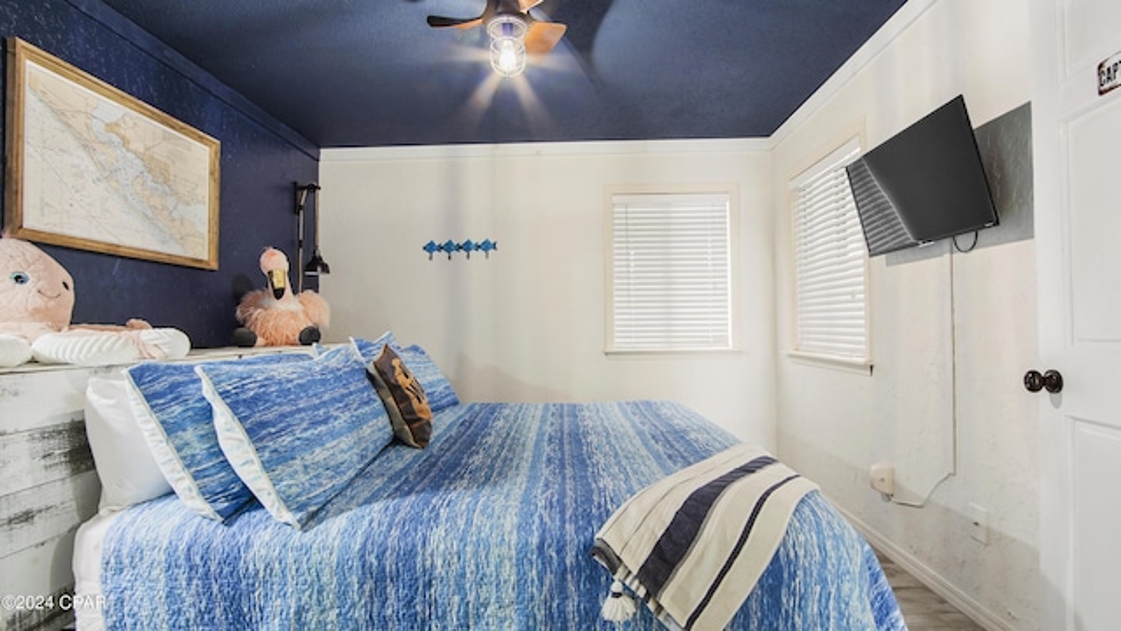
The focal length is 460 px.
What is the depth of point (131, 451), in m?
1.205
